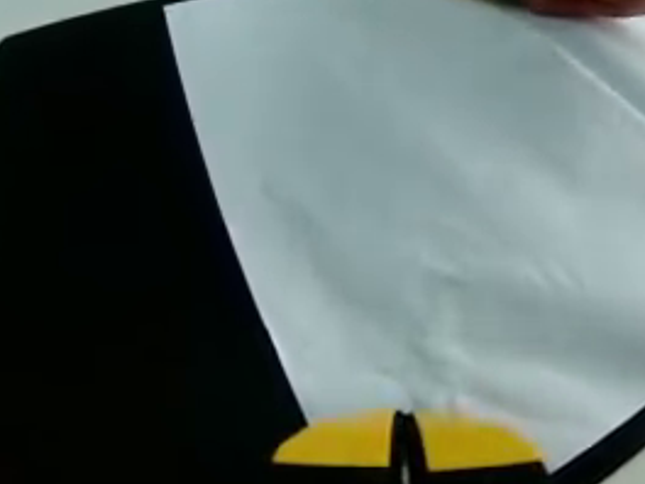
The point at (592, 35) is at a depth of 0.246m.
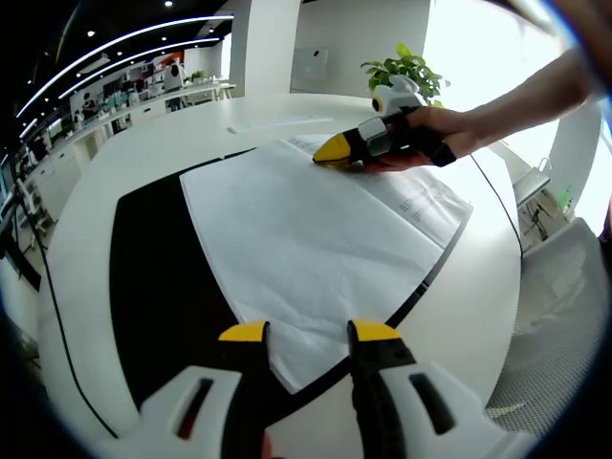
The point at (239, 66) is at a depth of 1.931m.
